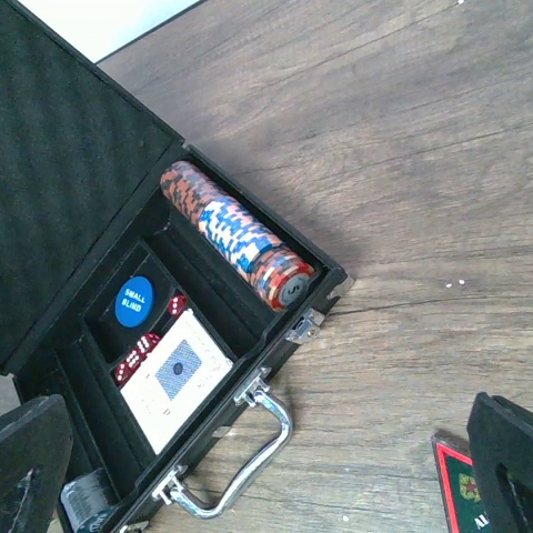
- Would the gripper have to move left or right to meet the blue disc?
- Left.
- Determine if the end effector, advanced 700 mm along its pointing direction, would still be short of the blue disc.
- No.
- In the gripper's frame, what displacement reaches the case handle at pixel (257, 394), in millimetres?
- 6 mm left; 131 mm down; 157 mm forward.
